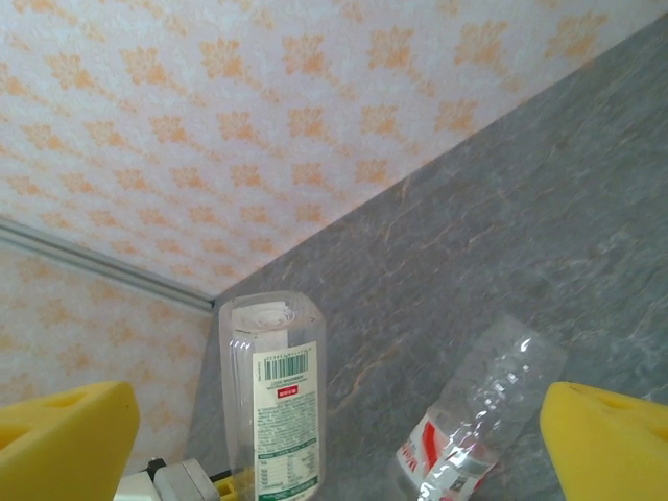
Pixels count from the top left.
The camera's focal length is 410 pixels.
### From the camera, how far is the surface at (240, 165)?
roughly 599 millimeters

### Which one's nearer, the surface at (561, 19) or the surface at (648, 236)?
the surface at (648, 236)

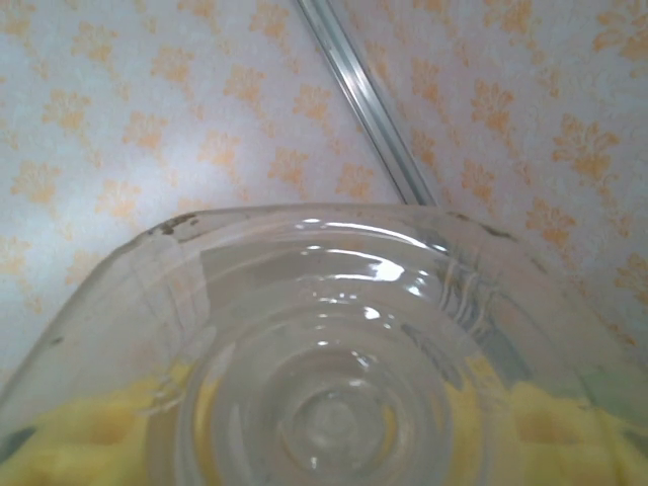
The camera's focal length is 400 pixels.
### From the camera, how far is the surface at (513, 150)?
roughly 358 millimeters

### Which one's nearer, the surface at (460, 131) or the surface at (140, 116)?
the surface at (460, 131)

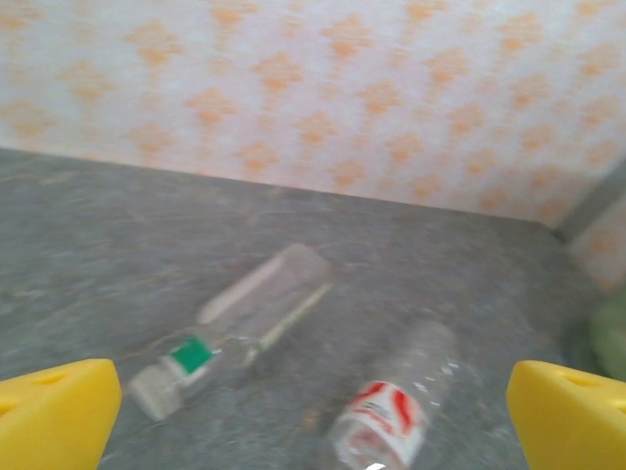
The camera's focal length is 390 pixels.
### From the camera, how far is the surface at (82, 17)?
roughly 406 millimeters

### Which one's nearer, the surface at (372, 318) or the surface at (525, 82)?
the surface at (372, 318)

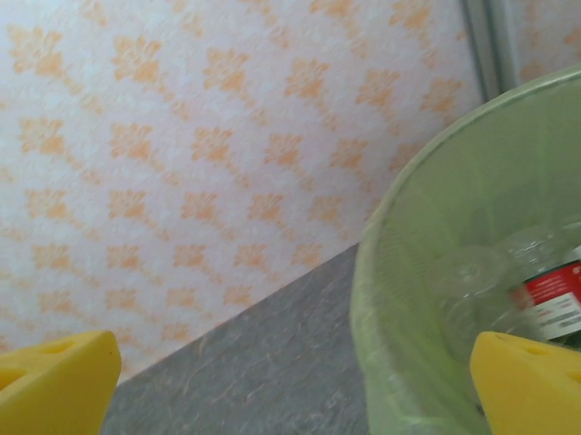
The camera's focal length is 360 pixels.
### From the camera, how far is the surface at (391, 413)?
roughly 157 millimeters

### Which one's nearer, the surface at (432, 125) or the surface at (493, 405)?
the surface at (493, 405)

